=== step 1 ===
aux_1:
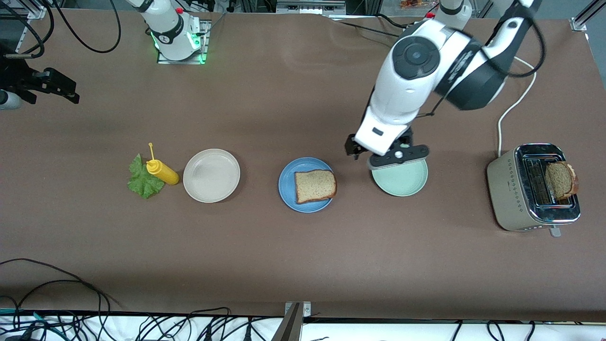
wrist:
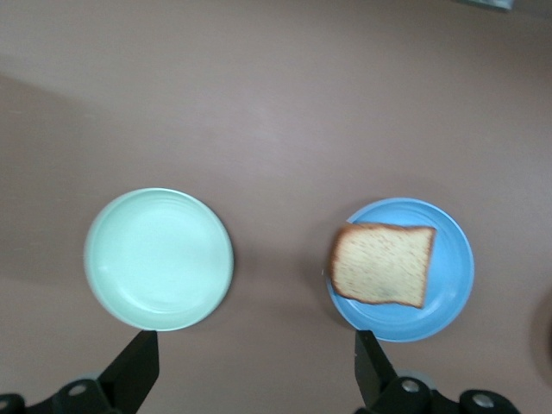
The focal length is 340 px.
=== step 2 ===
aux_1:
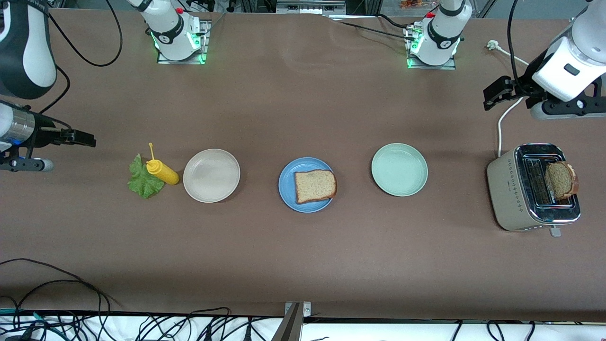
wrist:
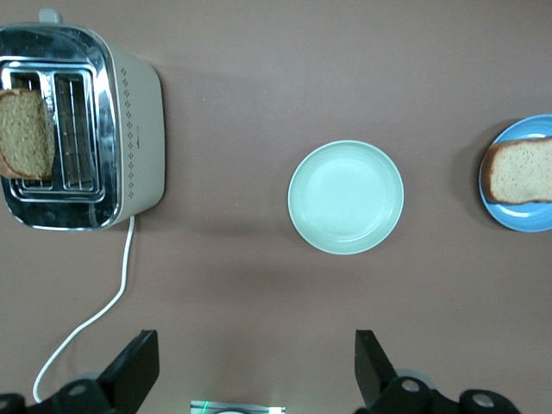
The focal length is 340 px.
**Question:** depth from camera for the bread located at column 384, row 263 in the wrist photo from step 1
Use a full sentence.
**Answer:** Measured from the camera, the bread located at column 384, row 263 in the wrist photo from step 1 is 44.7cm away.

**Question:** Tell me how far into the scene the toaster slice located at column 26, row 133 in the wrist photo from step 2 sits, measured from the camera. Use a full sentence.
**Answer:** The camera sees the toaster slice located at column 26, row 133 in the wrist photo from step 2 at a depth of 39.7cm.

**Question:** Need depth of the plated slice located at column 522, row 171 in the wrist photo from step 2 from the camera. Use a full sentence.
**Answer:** The plated slice located at column 522, row 171 in the wrist photo from step 2 has a depth from the camera of 55.3cm.

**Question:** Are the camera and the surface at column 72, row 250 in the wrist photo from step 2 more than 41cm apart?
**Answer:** yes

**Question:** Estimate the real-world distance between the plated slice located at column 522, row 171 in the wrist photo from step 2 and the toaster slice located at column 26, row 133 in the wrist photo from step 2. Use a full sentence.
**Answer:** A string stretched from the plated slice located at column 522, row 171 in the wrist photo from step 2 to the toaster slice located at column 26, row 133 in the wrist photo from step 2 would measure 72.7cm.

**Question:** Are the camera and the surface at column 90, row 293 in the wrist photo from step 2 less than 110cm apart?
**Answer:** yes

